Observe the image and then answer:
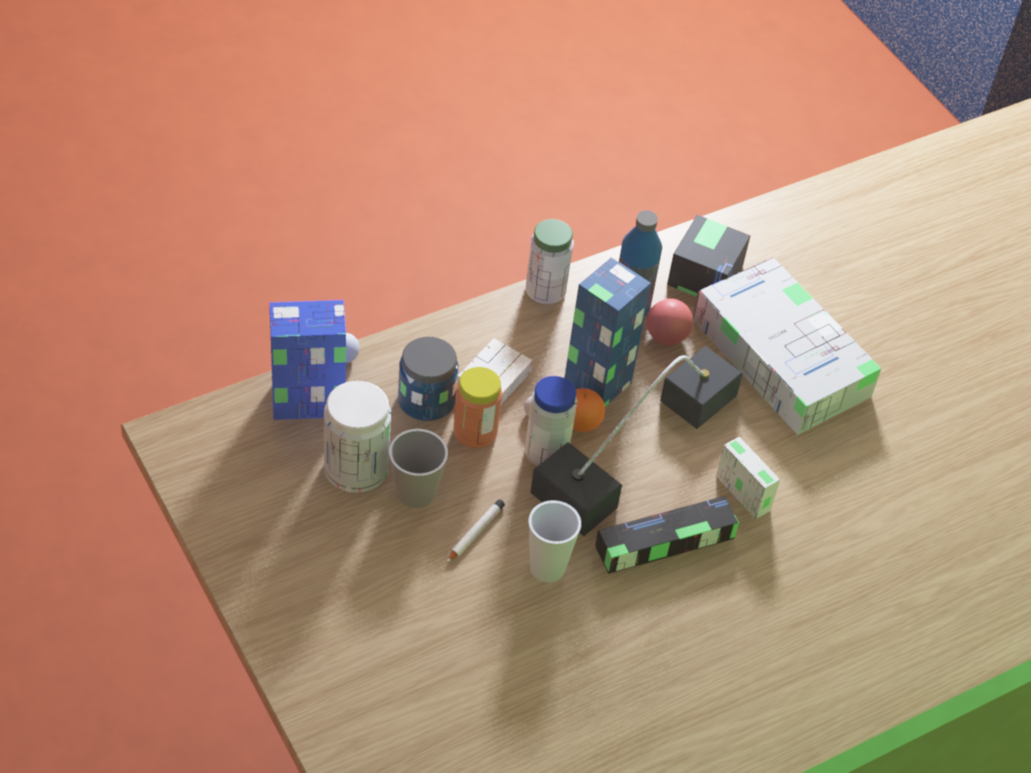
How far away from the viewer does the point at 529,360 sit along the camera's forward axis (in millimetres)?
2670

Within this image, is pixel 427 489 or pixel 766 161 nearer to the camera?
pixel 427 489

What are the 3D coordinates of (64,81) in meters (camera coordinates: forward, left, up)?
(3.941, 0.935, 0.634)

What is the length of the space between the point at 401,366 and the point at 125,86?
163.0 centimetres

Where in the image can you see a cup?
(417, 466)

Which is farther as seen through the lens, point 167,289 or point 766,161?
point 766,161

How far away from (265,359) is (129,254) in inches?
14.70

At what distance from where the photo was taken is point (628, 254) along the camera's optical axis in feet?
8.783

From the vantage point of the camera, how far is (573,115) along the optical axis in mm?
3995

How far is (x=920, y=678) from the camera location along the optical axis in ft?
7.934

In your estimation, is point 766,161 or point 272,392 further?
point 766,161

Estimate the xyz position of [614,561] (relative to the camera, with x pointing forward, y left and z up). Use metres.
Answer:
(2.462, -0.129, -0.227)

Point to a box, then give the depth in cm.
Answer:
(607,330), 253.6 cm

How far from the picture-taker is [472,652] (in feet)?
7.844

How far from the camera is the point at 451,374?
2566 mm

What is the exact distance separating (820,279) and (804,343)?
203 millimetres

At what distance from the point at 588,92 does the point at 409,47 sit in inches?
15.73

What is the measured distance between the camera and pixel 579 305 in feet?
8.350

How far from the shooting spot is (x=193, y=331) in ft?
11.607
